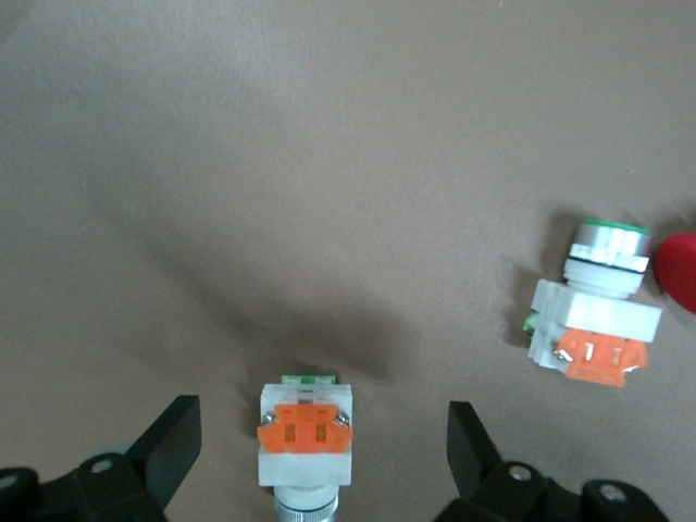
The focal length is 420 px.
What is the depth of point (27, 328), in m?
0.177
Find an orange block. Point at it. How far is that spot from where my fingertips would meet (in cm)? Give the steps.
Where the fingertips would meet: at (325, 425), depth ≈ 16.4 cm
Orange block: at (306, 429), depth ≈ 15.6 cm
Forward = object depth - fingertip depth = 15.6 - 16.4 = -0.8 cm
Right of the fingertips ≈ -0.7 cm
Down from the fingertips ≈ -0.1 cm
Distance = √(forward² + right² + down²) = √((-0.8)² + (-0.7)² + (-0.1)²) = 1.1 cm
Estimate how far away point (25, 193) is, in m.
0.169
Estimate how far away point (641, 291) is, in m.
0.189
